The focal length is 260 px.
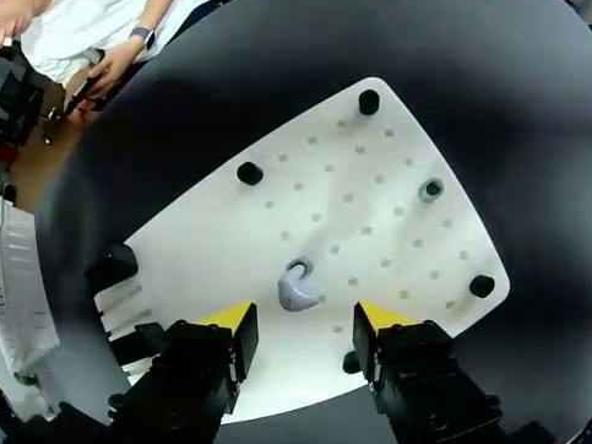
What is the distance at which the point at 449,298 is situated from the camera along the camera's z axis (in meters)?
0.119

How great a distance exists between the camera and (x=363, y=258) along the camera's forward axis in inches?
5.21

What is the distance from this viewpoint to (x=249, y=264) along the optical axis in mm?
147

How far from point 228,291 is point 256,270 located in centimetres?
2.3

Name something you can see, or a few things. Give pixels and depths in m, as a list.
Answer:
- pale grey earbud (297, 285): 0.112 m
- board (354, 209): 0.136 m

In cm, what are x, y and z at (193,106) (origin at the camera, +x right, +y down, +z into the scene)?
(-8.3, -9.0, 17.9)

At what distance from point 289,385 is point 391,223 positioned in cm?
11.3

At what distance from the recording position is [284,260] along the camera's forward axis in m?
0.143

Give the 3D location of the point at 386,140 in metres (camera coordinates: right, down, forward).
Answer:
(0.051, -0.046, 0.135)

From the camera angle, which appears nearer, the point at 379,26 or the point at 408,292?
the point at 408,292

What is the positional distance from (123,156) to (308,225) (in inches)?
7.34

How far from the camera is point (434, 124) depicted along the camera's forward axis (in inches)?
5.25

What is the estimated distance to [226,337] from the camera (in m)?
0.085

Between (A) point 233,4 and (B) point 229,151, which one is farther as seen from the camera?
(A) point 233,4

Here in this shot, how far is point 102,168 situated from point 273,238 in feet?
0.667

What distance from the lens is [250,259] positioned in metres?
0.148

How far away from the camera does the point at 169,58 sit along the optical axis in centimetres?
19.9

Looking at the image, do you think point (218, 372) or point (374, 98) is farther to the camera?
point (374, 98)
